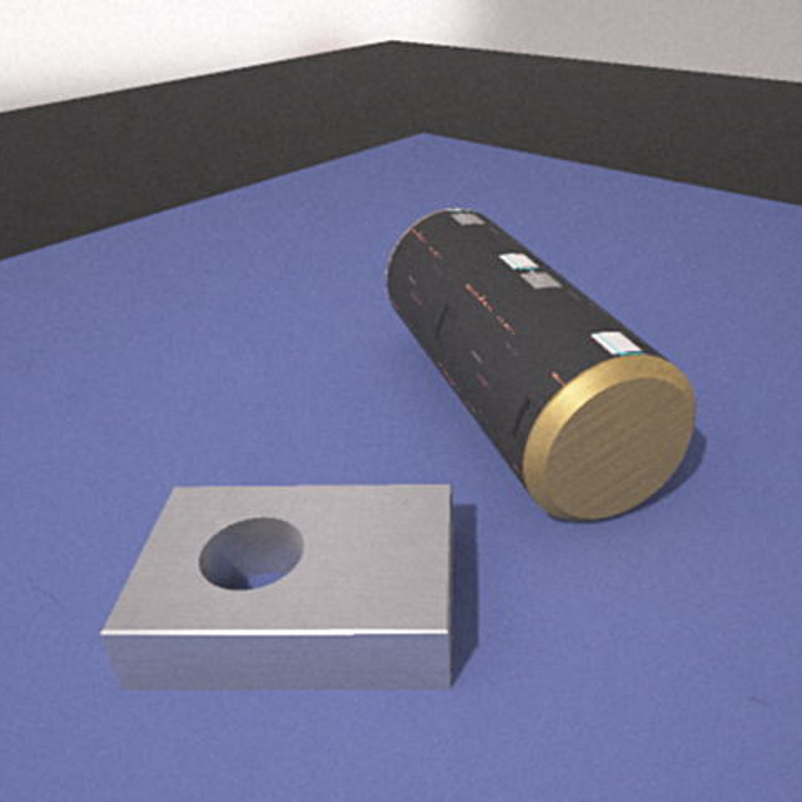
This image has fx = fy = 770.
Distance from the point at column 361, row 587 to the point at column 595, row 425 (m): 0.072
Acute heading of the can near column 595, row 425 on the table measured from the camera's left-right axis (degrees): 72
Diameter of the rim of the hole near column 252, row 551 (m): 0.025
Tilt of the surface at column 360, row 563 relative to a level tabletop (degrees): 0
